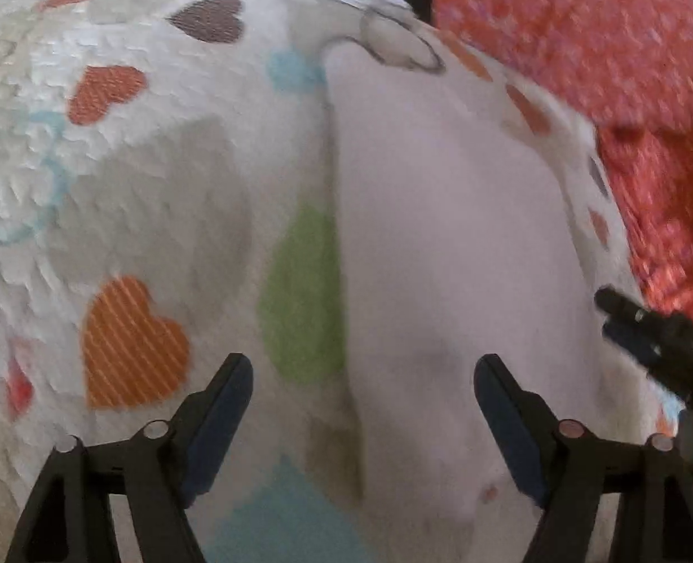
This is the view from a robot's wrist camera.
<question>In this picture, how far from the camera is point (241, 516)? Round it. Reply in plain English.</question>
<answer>The camera's distance to point (241, 516) comes out to 12 centimetres.</answer>
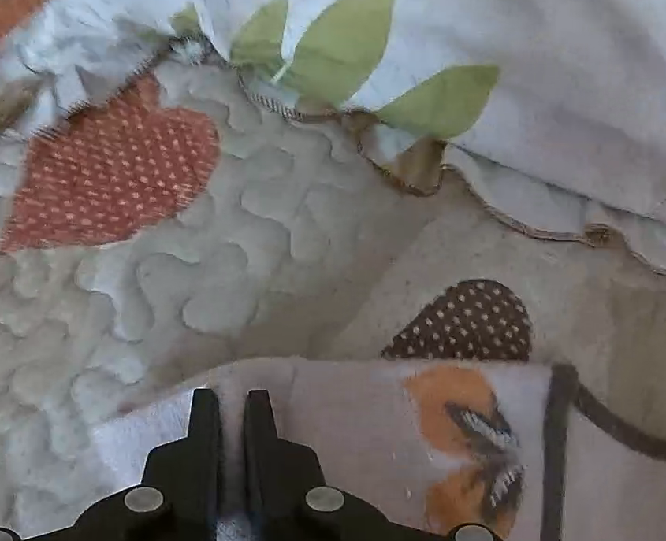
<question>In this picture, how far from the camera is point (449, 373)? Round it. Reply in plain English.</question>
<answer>The camera's distance to point (449, 373) comes out to 13 centimetres.</answer>
